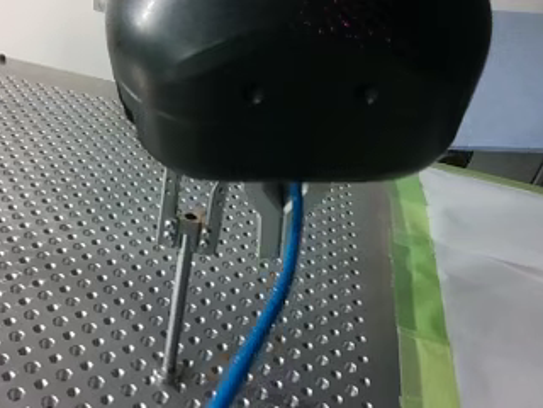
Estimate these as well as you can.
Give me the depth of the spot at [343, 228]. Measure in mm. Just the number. 518
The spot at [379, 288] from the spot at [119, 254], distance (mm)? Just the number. 220
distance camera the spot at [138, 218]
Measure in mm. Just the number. 456
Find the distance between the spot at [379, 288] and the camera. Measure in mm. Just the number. 445
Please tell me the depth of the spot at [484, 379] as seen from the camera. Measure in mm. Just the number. 385
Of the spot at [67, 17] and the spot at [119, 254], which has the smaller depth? spot at [119, 254]
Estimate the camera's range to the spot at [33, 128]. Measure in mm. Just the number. 555
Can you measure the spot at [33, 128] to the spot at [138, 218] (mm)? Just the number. 197
